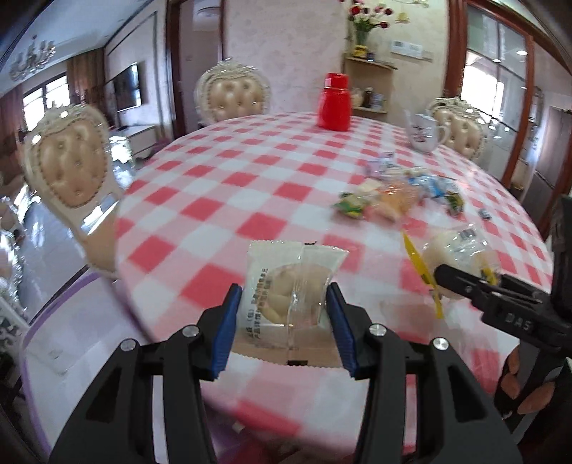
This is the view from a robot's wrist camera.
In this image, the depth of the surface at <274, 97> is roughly 1.46m.
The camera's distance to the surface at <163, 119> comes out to 2.28m.
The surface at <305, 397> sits 0.14m from the camera.
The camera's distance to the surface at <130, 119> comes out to 2.70m.
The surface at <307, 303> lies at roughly 0.11m from the camera.
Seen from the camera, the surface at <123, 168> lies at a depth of 2.43m.
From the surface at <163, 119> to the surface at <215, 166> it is 2.69m.
